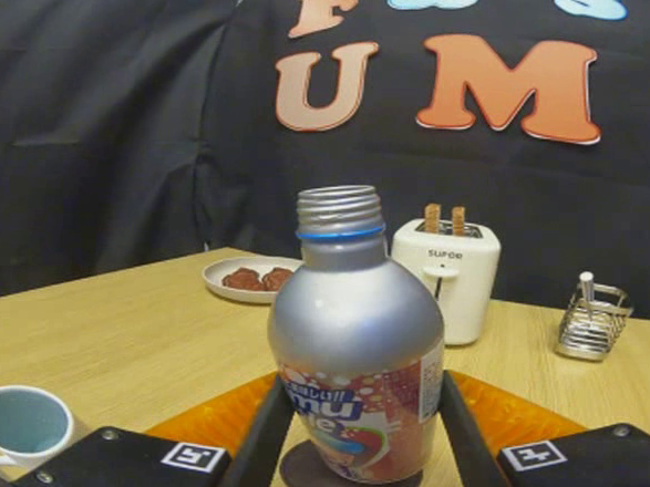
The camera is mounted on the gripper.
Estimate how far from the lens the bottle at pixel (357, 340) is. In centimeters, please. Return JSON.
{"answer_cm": 10.4}
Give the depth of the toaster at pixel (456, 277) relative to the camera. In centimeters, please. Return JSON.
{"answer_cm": 38.8}
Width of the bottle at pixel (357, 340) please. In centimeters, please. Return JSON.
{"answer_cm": 5.8}
